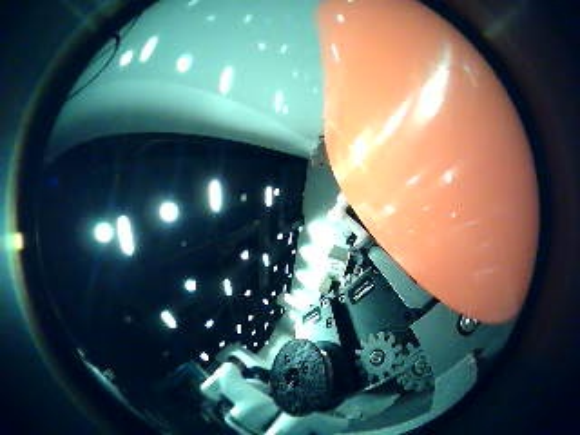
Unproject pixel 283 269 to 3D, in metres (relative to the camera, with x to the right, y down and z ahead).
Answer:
(-0.291, 2.658, 6.465)

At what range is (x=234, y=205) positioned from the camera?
368.3 centimetres

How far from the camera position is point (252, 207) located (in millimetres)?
4251

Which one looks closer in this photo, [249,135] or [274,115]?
[274,115]

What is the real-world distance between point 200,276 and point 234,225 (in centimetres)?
172.1

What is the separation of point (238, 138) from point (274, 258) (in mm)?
4681

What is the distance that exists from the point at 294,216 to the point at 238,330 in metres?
5.570

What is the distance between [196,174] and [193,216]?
0.960 metres

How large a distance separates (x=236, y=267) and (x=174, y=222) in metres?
2.327

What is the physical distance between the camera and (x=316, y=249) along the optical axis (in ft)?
20.215

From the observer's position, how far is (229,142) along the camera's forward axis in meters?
3.151

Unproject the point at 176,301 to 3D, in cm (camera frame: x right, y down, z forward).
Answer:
(-290.0, 223.2, 246.0)

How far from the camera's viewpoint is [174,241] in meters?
2.468

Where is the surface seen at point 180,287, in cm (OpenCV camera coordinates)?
(-273.6, 181.1, 257.8)

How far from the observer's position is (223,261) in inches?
144.48

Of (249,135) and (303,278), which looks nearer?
(249,135)

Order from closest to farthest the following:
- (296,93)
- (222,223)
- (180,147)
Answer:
(296,93) < (180,147) < (222,223)

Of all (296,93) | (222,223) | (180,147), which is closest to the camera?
(296,93)

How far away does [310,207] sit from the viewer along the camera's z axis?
6398 millimetres

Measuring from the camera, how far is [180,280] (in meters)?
2.589

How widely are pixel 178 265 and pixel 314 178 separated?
606.3 cm

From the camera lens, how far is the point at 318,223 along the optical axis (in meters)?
6.106

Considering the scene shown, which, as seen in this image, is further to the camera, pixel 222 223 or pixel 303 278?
pixel 303 278
